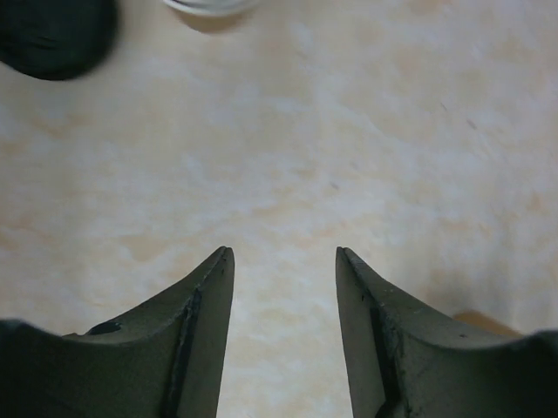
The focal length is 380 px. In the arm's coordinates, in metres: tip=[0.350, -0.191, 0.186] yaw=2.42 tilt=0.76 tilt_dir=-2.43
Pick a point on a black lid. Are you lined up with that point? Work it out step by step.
Black lid: pixel (40, 34)
Spot straight below the gripper: (257, 208)
Offset right in the image ≈ -0.150 m
Offset up in the image ≈ 0.125 m
Image right, in the arm's axes = (cos(yaw), sin(yaw)) = (cos(2.42), sin(2.42)) = (-0.751, 0.661)
Image up, in the arm's axes = (-sin(yaw), cos(yaw)) = (-0.661, -0.751)
Move = offset right · image right + offset up · image up = -0.150 · (-0.751, 0.661) + 0.125 · (-0.661, -0.751) = (0.030, -0.193) m
New position = tip + move = (0.350, -0.191) + (0.030, -0.193) = (0.380, -0.384) m
Length of the move = √(0.030² + (-0.193)²) = 0.195 m
Lined up (within 0.02 m)? 0.195 ≥ 0.02, so no
